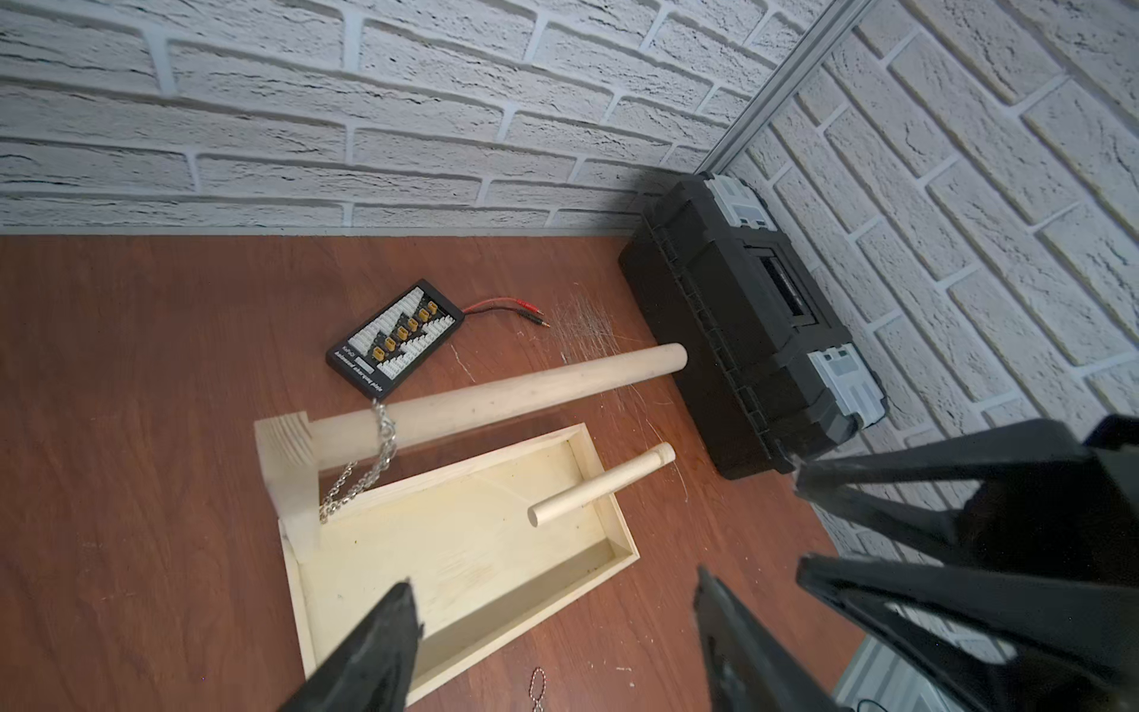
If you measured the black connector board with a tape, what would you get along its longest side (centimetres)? 14.1 cm
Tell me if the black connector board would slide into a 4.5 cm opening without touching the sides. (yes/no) No
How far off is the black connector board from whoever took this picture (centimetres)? 42.4 cm
